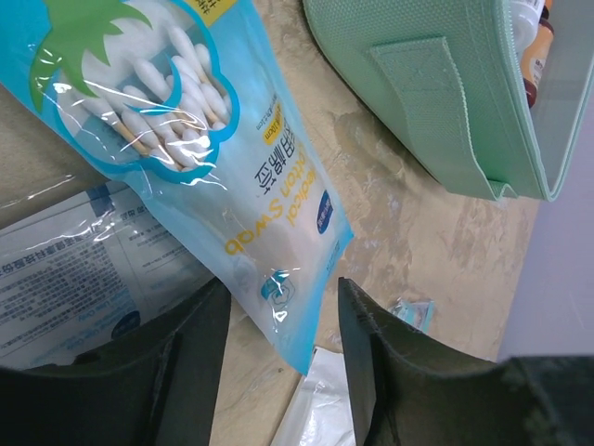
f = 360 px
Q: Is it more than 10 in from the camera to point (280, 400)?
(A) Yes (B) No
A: B
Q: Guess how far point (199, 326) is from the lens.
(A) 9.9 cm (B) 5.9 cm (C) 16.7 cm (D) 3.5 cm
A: A
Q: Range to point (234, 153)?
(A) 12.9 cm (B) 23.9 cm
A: A
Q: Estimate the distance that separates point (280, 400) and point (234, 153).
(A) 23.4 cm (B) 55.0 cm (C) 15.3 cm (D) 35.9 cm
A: C
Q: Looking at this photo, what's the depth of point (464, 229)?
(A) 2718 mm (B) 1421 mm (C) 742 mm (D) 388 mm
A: D
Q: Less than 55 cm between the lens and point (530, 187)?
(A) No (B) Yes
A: B
